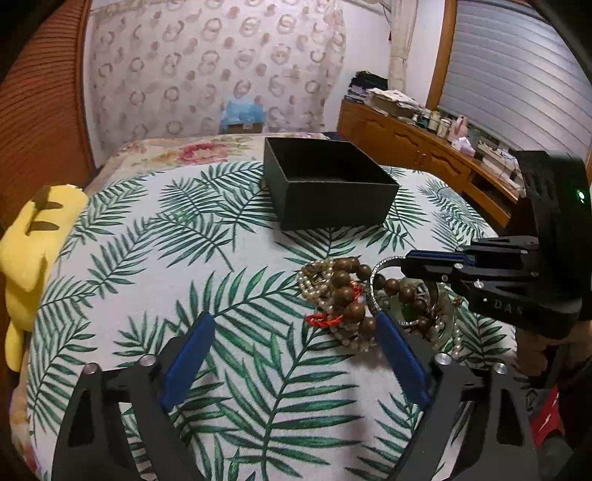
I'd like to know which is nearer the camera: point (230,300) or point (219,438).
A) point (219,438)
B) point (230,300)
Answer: A) point (219,438)
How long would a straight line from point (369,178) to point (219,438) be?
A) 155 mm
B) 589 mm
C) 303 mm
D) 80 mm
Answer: C) 303 mm
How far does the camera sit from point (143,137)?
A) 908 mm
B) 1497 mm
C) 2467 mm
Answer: B) 1497 mm
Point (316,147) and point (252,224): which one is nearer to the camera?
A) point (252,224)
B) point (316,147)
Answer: A) point (252,224)
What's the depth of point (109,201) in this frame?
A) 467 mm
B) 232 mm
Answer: B) 232 mm
